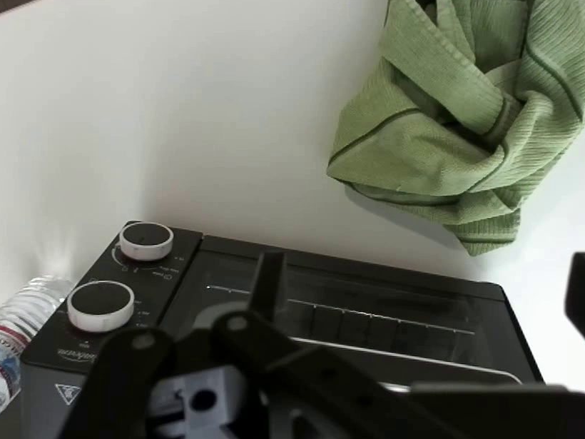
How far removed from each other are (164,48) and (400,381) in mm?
335

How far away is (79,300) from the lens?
14.51 inches

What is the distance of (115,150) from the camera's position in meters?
0.497

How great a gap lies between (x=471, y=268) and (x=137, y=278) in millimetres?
307

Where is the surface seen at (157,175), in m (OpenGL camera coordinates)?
(-0.126, 0.042, -0.501)

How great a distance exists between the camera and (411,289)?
1.517 ft

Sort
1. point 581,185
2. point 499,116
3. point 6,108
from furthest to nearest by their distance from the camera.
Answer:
1. point 6,108
2. point 581,185
3. point 499,116

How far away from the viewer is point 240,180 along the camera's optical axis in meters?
0.495

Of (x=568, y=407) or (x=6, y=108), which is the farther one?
(x=6, y=108)

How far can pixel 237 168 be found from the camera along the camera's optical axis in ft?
1.610

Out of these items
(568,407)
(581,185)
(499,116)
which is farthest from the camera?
(581,185)

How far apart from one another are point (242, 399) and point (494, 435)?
57mm

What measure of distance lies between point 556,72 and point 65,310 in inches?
15.96

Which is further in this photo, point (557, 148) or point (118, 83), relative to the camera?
point (118, 83)

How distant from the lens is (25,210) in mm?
529

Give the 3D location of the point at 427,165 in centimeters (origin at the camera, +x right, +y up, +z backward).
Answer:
(10.2, 4.0, -38.8)

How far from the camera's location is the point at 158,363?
10.3 cm

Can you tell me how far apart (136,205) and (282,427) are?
0.445 meters

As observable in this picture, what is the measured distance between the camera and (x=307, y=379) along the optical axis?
0.090 metres

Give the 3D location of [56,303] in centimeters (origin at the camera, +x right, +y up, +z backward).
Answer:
(-22.3, -8.0, -51.6)

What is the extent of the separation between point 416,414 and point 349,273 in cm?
39.5

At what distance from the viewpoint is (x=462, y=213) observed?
0.429 m
